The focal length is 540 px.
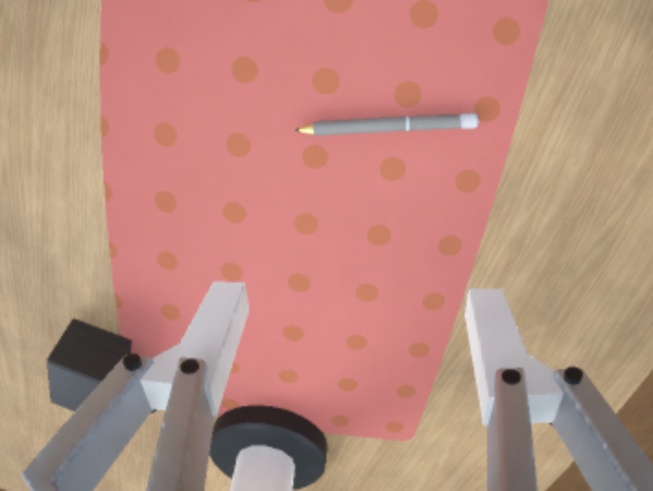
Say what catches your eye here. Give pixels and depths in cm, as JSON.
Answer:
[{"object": "cube", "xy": [82, 362], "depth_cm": 32.3}, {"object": "pen", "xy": [390, 124], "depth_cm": 25.3}]

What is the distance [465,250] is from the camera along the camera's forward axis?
29.6 cm

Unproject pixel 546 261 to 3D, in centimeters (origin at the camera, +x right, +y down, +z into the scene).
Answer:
(12.8, 1.0, 29.7)

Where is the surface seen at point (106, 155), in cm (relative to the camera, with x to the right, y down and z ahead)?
(-12.4, -4.8, 28.2)

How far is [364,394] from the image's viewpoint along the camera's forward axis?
1.195 ft

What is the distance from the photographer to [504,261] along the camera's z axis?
0.299 metres

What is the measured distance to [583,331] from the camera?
32.4cm

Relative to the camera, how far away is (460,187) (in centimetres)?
27.6

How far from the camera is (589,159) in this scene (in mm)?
261

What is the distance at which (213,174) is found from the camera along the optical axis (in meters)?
0.283

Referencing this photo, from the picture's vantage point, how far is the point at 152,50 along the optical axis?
249 millimetres
